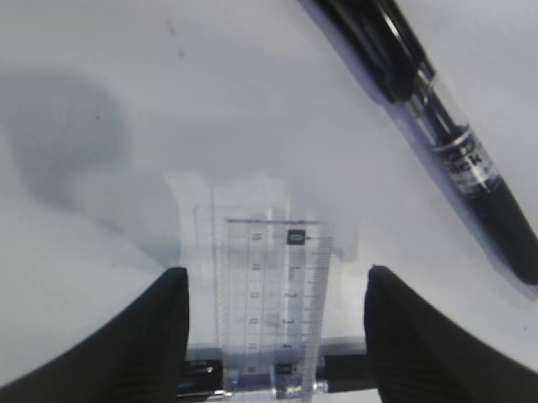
<question>Is the pen at pixel <374, 25> rightward of where the gripper currently is? (Y/N)</question>
<answer>Y</answer>
<question>What is the up/down distance the TCP must travel in the tool frame to align with the ruler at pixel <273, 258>?</question>
<answer>Around 0.003 m up, I think.</answer>
<question>Along the approach direction, how far is the pen at pixel <374, 25> past the fingertips?</question>
<answer>Approximately 0.011 m.</answer>
<question>Which way is the ruler from the fingertips, left or right, and how far?</question>
<answer>0.001 m to the left to line up with the ruler.</answer>
